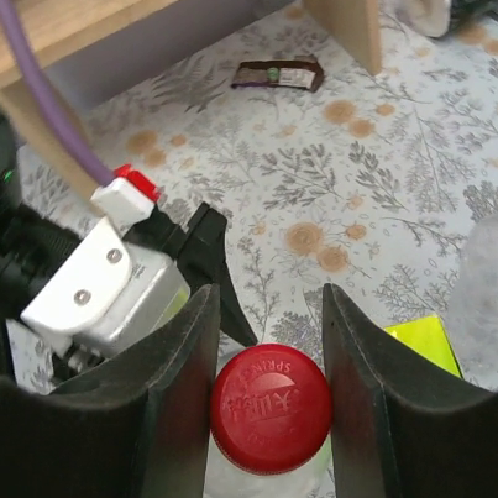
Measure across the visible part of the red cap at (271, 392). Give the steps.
Physical size ≈ 3.0 cm
Edge pixels: (271, 344), (271, 473)
Apparent size = 473 - 344 = 129 px
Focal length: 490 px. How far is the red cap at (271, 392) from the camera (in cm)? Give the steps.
Depth = focal length × physical size / apparent size = 490 × 3.0 / 129 = 11.4 cm
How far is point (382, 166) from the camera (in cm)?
54.2
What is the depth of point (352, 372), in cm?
8.8
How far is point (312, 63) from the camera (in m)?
0.623
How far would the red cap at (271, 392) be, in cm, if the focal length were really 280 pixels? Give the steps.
Depth = focal length × physical size / apparent size = 280 × 3.0 / 129 = 6.5 cm
